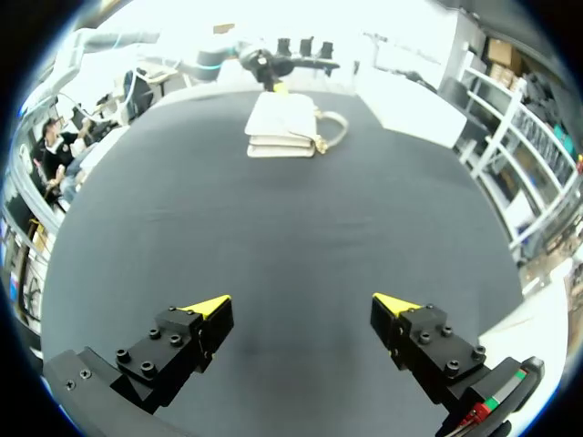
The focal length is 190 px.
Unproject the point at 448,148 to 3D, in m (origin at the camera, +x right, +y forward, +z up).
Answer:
(0.536, 0.510, 0.283)

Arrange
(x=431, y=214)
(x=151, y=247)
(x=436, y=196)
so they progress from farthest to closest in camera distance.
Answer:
(x=436, y=196) > (x=431, y=214) > (x=151, y=247)

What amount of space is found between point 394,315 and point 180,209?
0.315 meters

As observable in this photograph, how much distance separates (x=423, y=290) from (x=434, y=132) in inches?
21.63

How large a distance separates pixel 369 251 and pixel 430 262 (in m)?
0.112

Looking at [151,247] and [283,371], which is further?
[151,247]

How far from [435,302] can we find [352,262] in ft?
0.487

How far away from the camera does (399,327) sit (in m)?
0.072

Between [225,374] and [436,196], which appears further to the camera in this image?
[436,196]

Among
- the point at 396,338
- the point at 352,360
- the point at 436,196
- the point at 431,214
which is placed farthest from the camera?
the point at 436,196

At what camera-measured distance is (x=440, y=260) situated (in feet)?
0.846

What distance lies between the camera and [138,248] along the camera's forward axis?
0.224 meters

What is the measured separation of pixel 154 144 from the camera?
385 millimetres

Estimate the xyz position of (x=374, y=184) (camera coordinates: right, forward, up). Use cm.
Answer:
(13.8, 33.9, 7.9)

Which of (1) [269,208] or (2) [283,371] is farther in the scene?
(1) [269,208]

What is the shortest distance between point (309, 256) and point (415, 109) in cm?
54.4

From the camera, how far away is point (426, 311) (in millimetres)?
71

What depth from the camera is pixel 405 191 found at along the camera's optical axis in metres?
0.339

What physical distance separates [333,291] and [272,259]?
8.6 cm

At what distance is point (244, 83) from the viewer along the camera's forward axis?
2.278 feet

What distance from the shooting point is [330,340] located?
0.190 metres

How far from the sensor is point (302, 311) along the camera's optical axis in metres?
0.207

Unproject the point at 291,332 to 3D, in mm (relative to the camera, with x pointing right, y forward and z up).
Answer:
(-10, 192, -118)
